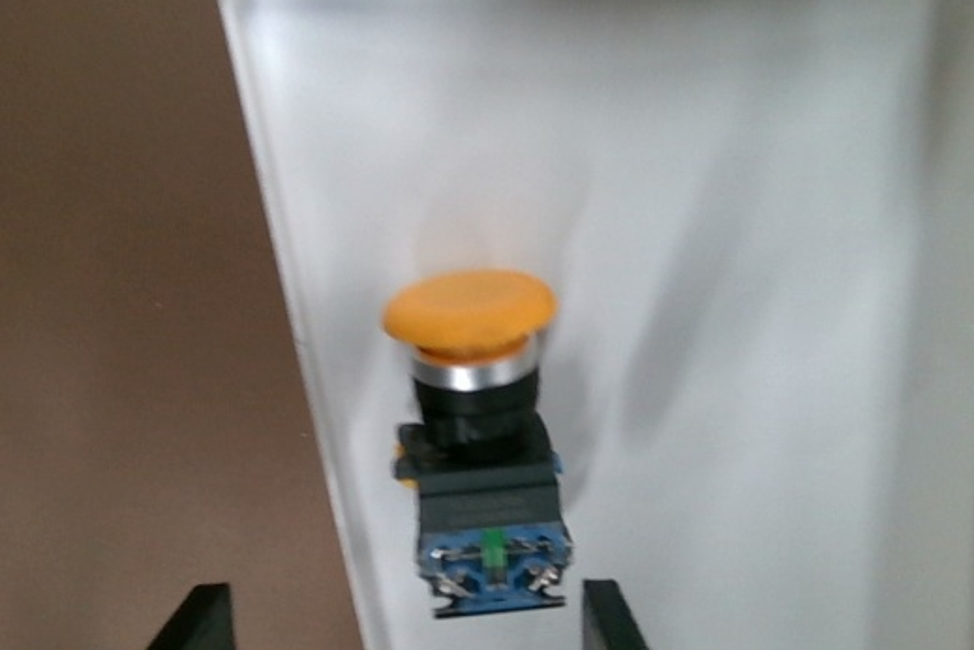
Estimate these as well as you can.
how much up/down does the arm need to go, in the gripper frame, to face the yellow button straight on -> Up: 6.6 cm
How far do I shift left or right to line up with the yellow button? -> Right: 1.5 cm
